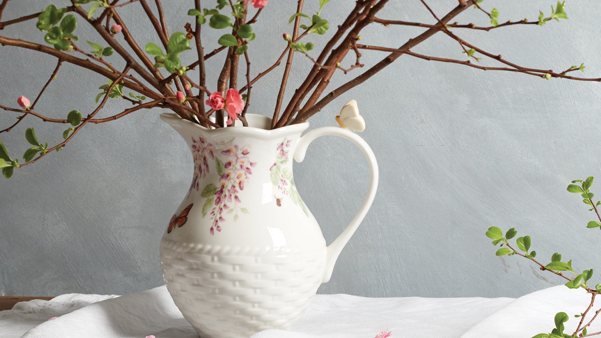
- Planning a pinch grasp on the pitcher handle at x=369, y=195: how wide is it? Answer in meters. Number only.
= 0.081
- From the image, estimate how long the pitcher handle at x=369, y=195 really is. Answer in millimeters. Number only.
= 144
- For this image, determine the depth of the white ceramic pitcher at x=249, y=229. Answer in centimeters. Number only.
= 112.2
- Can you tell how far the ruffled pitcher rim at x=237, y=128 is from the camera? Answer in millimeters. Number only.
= 1127
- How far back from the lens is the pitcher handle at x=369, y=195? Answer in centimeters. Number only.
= 119.8
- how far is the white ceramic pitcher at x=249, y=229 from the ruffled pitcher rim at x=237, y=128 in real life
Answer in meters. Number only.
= 0.094
